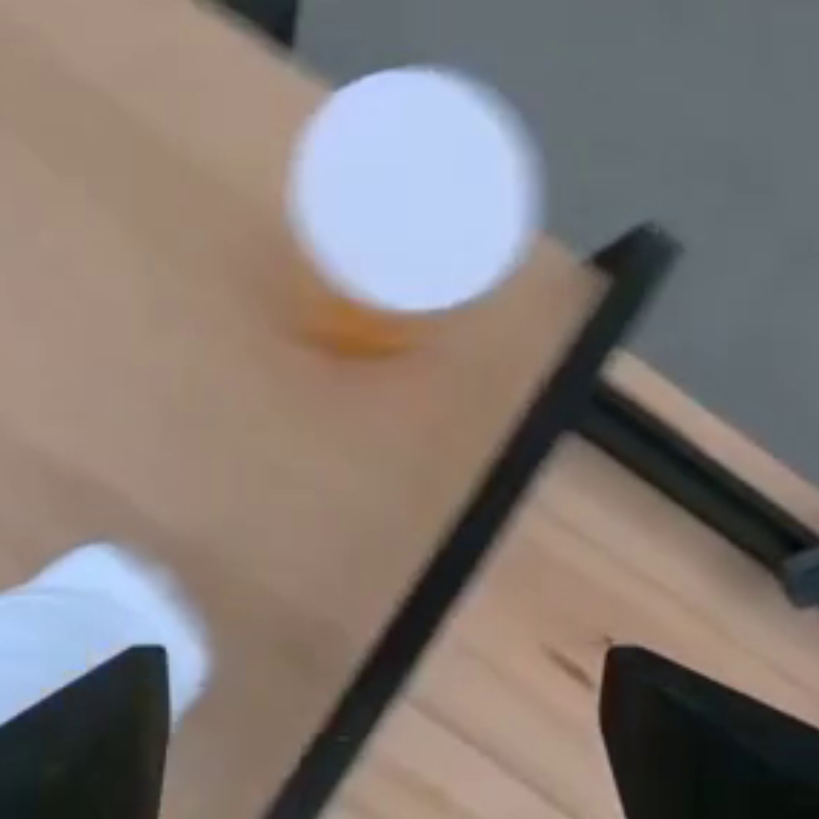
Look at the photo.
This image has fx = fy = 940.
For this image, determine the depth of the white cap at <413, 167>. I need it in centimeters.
17.1 cm
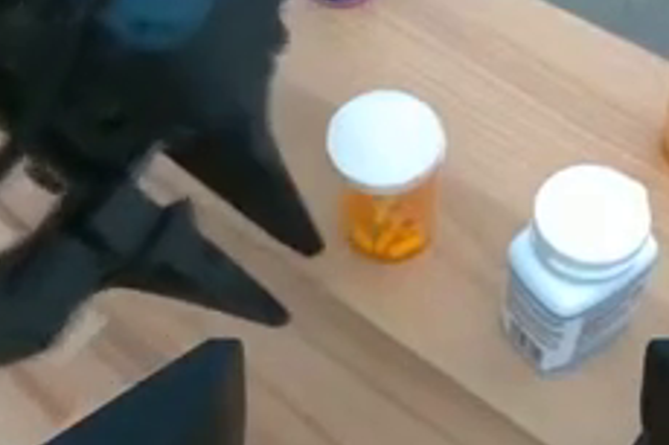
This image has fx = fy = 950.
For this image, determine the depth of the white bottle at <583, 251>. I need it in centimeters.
31.6 cm
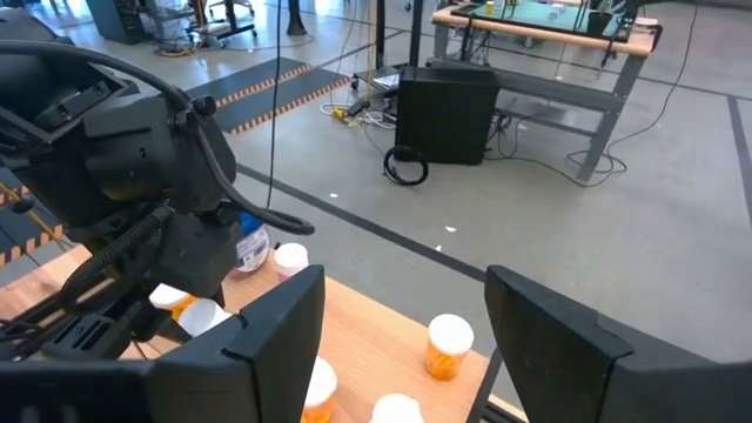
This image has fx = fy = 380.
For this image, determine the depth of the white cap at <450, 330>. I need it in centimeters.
39.7 cm
